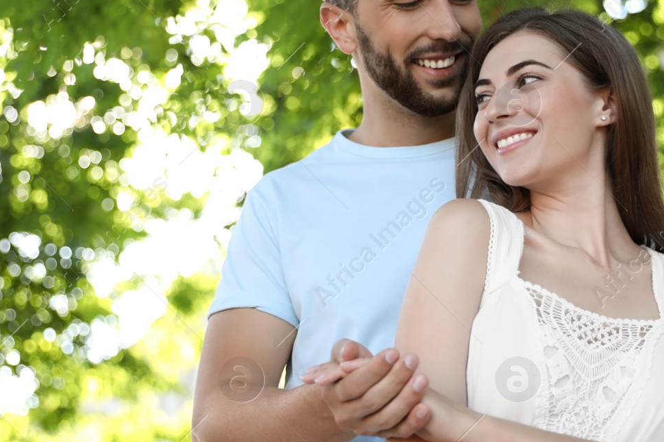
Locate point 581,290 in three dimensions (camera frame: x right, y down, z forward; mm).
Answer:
(530, 149, 2232)

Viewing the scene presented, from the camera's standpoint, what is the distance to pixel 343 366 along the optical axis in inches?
70.5

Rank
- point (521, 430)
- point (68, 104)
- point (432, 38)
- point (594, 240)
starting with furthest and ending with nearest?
1. point (68, 104)
2. point (432, 38)
3. point (594, 240)
4. point (521, 430)

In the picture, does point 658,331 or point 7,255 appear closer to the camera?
point 658,331

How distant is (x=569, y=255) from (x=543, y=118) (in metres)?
0.31

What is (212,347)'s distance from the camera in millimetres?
2510

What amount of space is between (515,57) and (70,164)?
9.10m

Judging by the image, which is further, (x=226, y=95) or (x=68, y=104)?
(x=68, y=104)

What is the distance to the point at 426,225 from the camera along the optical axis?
2567 millimetres

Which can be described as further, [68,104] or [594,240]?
[68,104]

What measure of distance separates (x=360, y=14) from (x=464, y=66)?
0.40 meters

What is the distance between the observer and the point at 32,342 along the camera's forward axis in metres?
13.2

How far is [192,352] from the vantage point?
16.6 metres

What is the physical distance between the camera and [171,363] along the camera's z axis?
1675 cm

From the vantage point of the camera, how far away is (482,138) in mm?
2428

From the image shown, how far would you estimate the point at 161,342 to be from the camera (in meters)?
16.6

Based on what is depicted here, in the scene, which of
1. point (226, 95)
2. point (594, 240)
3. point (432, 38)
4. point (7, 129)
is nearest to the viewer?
point (594, 240)

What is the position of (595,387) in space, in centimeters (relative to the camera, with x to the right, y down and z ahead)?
(52, 33, 208)

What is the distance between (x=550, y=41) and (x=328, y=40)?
3.98 meters

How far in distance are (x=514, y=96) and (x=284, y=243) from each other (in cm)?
68

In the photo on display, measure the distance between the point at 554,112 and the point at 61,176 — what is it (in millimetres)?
9424

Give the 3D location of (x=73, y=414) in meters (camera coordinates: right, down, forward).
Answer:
(-3.34, 2.50, 13.80)

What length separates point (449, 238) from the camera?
218 cm
